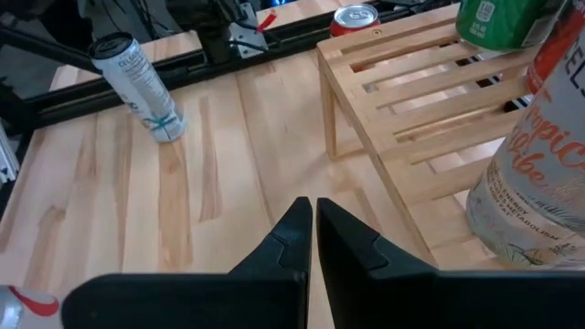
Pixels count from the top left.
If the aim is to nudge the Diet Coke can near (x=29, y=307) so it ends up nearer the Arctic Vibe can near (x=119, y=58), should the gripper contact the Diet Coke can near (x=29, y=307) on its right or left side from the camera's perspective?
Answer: left
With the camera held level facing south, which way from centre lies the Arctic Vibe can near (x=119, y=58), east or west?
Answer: east
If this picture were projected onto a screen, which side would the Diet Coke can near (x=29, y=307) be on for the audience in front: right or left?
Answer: left
